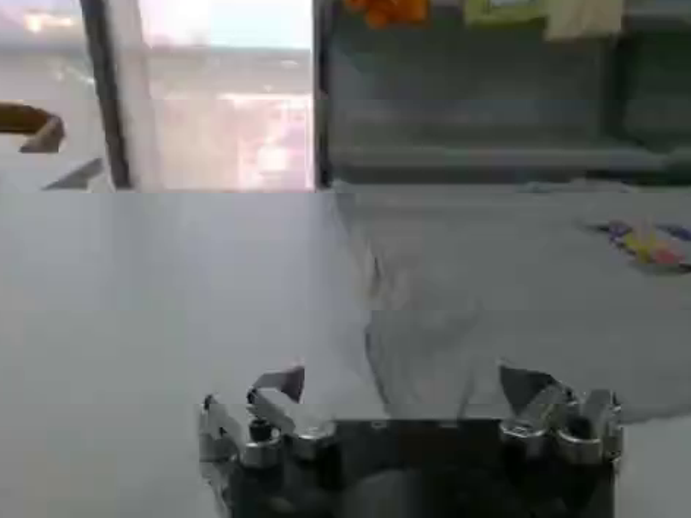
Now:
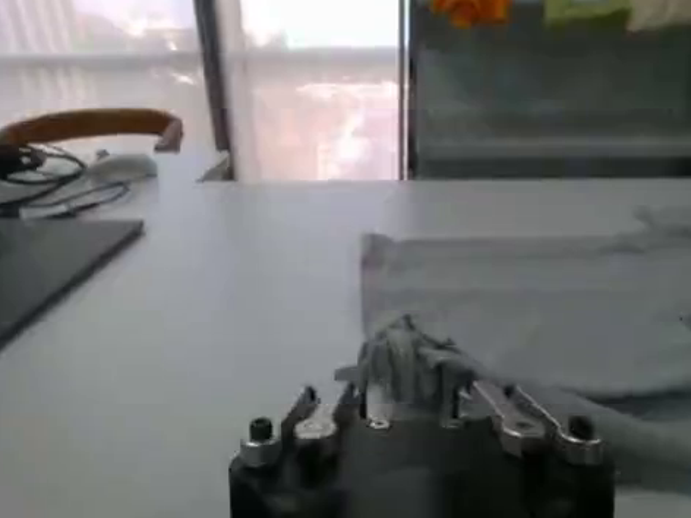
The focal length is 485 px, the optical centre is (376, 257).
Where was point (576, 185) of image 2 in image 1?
[499, 195]
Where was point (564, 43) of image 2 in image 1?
[481, 51]
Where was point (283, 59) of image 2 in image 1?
[185, 55]
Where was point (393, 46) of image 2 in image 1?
[306, 48]
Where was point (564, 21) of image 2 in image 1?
[484, 24]
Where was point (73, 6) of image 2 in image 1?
out of view
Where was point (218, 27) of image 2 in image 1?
[108, 14]
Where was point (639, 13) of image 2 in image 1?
[556, 21]
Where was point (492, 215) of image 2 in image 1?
[407, 231]
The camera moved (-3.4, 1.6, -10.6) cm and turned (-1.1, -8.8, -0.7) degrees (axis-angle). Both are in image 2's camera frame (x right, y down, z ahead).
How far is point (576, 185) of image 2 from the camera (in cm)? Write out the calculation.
Match in image 1: (499, 195)
Lens distortion: small
With the camera's turn undone = (499, 195) rotated by (1.1, 8.8, 0.7) degrees = (584, 184)
Parallax in x = 584 − 576 = 8 px, too small to triangulate
Estimated depth ≈ 71.1 cm
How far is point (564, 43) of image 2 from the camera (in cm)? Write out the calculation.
Match in image 1: (481, 51)
Lens distortion: small
With the camera's turn undone = (481, 51) rotated by (1.1, 8.8, 0.7) degrees = (566, 32)
Parallax in y = 32 − 43 = -11 px
Pixels from centre = 32 − 257 = -225 px
Depth = (focal length × move down − pixels from centre × move ahead) ÷ parallax = (485 × 1.6 − (-225) × (-10.6)) ÷ (-11) = (776 − 2385) ÷ (-11) = -1609 ÷ (-11) = 146.3 cm
